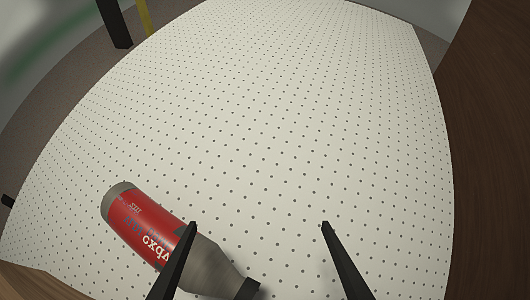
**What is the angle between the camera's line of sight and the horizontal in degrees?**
58

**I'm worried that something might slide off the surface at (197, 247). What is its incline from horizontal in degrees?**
37

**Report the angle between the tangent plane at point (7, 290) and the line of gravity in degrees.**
90

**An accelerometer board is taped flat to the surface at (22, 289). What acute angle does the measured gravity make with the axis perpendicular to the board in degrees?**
90

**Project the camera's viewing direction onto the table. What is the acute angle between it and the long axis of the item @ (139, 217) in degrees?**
63

